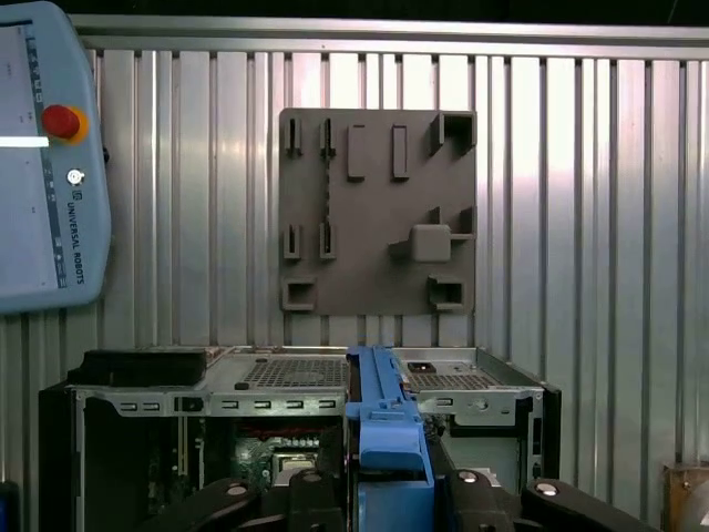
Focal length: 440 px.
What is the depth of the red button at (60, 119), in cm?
40.0
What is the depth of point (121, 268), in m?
0.460
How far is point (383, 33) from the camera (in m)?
0.468
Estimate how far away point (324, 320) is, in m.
0.468
